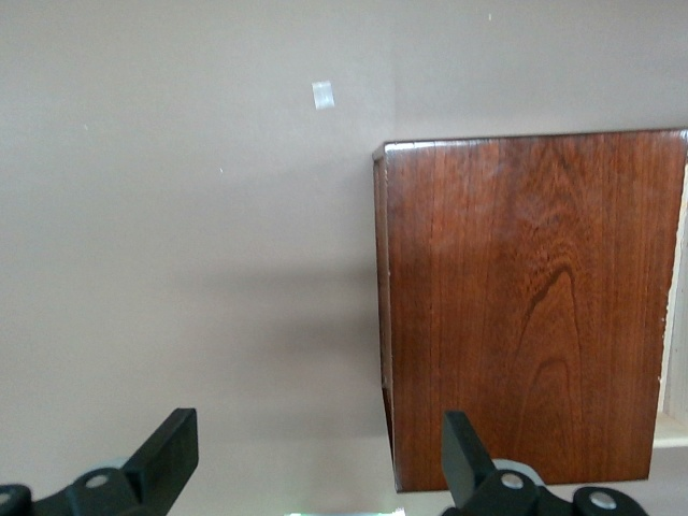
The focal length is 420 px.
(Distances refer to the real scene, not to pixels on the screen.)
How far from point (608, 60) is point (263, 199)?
478 millimetres

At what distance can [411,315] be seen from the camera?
37.6 cm

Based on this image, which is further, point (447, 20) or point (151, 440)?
point (447, 20)

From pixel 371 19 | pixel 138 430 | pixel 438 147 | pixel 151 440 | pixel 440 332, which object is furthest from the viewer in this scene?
pixel 138 430

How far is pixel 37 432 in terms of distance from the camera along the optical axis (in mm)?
632

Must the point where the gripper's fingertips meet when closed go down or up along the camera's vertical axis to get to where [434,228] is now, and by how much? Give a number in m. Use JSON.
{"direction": "up", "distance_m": 0.092}

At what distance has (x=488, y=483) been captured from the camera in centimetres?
10.3

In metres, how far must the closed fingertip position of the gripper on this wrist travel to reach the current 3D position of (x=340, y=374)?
0.46

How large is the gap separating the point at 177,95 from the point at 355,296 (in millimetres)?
353

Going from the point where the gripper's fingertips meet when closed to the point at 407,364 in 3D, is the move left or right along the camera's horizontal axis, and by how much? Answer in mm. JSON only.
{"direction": "right", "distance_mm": 66}

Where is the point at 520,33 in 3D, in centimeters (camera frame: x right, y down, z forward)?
(21.8, -28.7, 51.8)

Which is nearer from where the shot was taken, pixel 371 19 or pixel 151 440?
pixel 151 440

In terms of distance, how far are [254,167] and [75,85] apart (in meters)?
0.25

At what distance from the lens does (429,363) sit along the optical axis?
0.39m

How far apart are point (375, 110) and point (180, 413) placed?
473mm

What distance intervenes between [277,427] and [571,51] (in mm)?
657

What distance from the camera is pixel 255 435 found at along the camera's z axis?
0.63 meters

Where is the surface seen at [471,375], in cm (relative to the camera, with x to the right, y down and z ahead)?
(11.6, 10.6, 38.9)

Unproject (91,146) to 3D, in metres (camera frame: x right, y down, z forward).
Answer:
(-0.337, -0.153, 0.545)

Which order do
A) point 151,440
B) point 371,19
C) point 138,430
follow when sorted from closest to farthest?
point 151,440 → point 371,19 → point 138,430

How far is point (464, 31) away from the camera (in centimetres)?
51.8

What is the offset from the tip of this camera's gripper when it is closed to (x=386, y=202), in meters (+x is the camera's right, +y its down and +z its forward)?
(0.044, -0.113, 0.191)

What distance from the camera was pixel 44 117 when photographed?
1.762 ft

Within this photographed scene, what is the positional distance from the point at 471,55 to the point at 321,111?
202mm

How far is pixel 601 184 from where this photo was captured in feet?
1.16

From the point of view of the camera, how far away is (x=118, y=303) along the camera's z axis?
0.59 metres

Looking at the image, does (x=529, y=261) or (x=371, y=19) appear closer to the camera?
(x=529, y=261)
